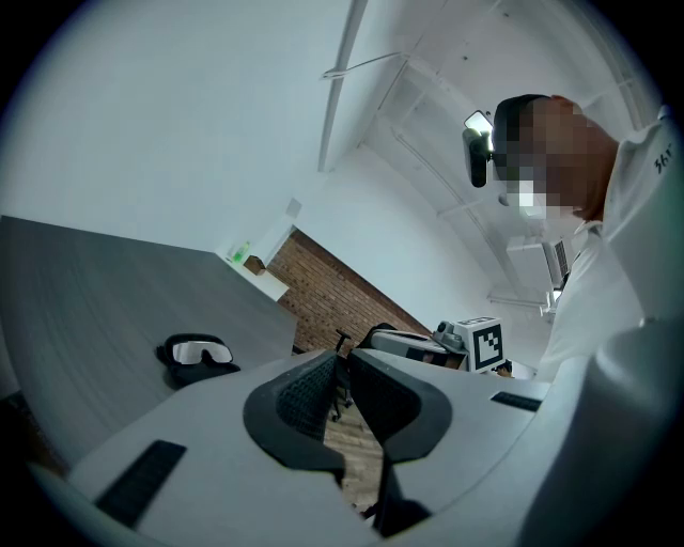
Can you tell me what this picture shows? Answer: A wide-angle view past a gripper's dark jaws shows a room with goggles on a grey surface, a brick wall section, and a person in a white top wearing gear on their head.
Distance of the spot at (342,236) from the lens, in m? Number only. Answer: 2.10
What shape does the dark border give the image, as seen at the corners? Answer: Rounded, like a fisheye view
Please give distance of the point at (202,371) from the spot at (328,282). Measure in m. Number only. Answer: 2.02
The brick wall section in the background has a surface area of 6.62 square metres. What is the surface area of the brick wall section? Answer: 6.62 square metres
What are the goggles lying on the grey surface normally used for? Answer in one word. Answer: Protection
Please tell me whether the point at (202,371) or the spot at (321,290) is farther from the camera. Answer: spot at (321,290)
